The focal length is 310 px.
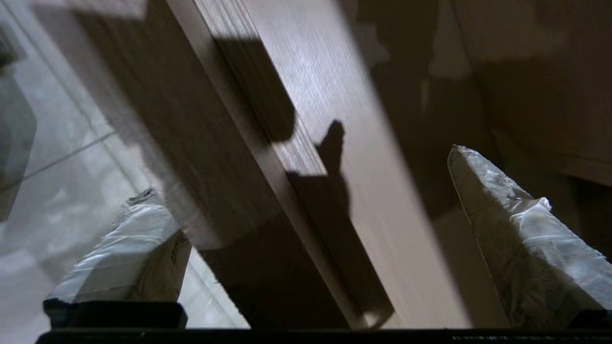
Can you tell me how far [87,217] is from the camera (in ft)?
1.697

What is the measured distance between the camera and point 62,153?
480 mm
